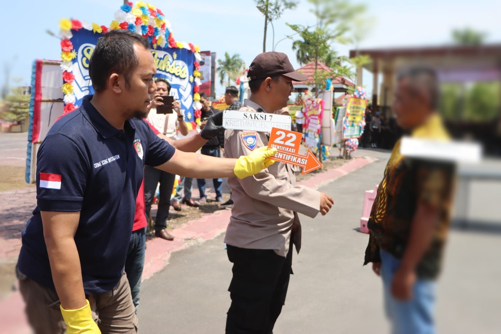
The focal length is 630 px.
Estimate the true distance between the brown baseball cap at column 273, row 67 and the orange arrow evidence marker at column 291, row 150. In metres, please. 0.5
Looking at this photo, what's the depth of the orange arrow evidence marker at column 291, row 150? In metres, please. 2.7
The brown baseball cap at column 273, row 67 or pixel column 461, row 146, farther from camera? brown baseball cap at column 273, row 67
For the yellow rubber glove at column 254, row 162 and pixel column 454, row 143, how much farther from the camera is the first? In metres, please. 1.4
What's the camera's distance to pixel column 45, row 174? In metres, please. 2.3
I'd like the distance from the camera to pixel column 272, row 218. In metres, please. 2.9
